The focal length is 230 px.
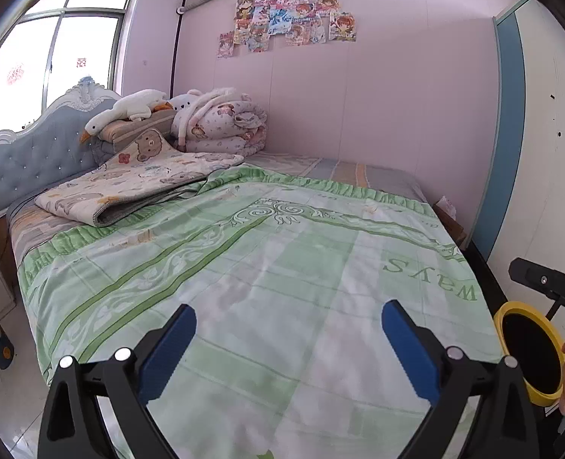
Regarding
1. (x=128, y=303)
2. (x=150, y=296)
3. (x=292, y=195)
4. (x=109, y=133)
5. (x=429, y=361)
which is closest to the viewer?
(x=429, y=361)

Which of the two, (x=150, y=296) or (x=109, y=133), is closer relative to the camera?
(x=150, y=296)

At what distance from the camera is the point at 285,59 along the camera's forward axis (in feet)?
4.902

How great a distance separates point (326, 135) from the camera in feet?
5.417

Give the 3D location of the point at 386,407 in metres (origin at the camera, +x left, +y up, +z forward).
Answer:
(-0.103, -0.177, 0.165)

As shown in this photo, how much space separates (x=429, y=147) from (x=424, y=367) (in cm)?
177.1

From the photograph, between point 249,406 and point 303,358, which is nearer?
point 249,406

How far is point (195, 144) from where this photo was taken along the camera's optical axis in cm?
145.5

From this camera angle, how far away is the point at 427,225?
2.106 feet

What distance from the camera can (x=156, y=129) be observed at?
131.5cm

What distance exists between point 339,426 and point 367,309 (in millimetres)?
182

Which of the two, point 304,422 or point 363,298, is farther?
point 363,298

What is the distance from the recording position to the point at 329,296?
0.333m

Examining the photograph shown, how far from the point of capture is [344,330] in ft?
0.890

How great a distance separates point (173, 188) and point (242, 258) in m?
0.486

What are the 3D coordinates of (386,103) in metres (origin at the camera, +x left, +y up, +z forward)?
(-0.735, 0.912, 1.370)

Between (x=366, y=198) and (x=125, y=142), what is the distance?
4.636ft

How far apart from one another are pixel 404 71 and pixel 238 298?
5.842ft

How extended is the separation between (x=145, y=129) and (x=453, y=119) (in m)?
2.129

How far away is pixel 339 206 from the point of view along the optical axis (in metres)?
0.718

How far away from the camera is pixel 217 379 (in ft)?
0.633

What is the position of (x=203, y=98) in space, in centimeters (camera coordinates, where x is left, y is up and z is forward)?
(56.4, 93.6, 139.3)

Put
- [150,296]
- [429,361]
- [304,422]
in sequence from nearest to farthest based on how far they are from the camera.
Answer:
[429,361]
[304,422]
[150,296]
